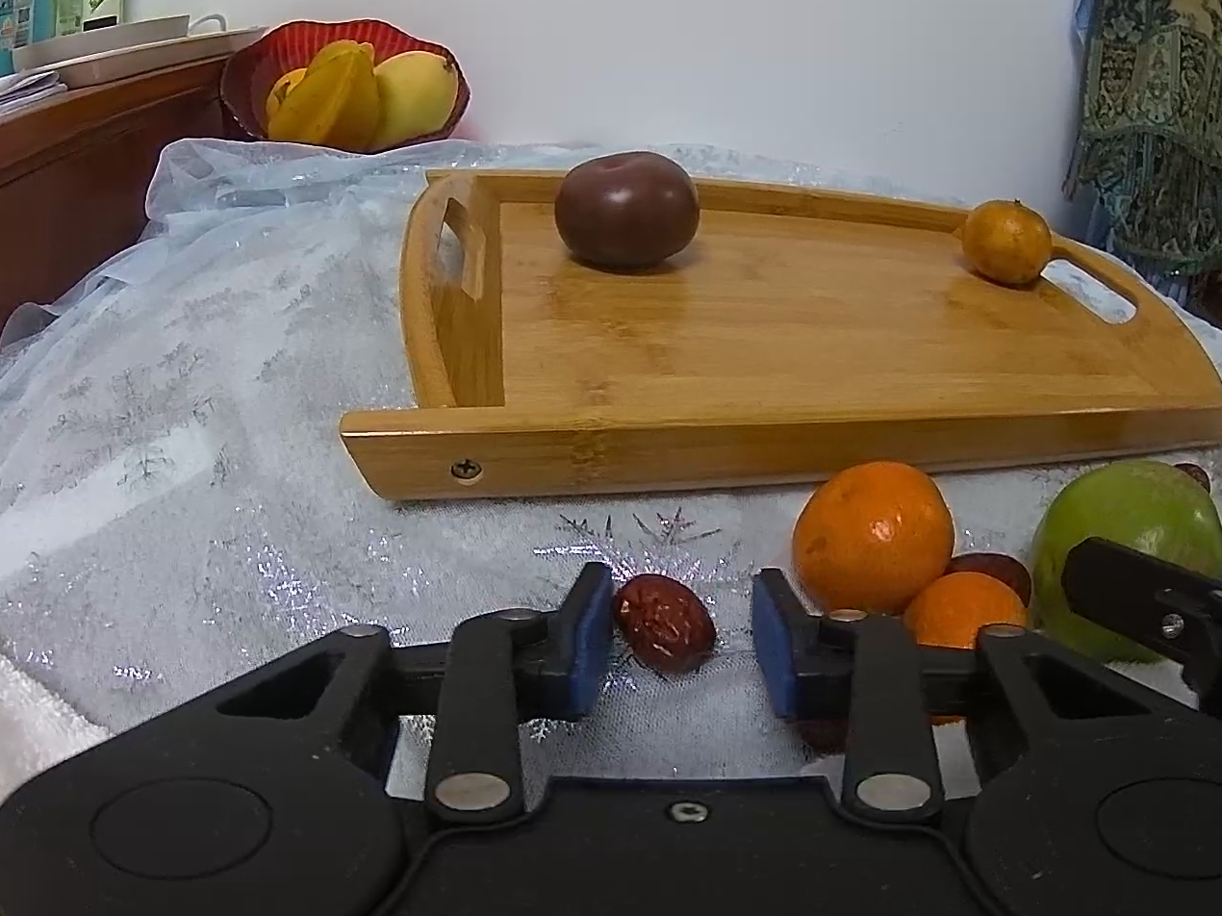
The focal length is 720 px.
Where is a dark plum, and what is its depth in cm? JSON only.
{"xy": [628, 212], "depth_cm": 29.8}
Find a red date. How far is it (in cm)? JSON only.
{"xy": [662, 623], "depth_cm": 14.9}
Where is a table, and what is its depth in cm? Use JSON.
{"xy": [162, 460], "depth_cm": 18.5}
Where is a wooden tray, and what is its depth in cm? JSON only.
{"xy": [786, 441], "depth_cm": 20.0}
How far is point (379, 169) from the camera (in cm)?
42.2
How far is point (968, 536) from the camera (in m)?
0.207
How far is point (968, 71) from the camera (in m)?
0.716
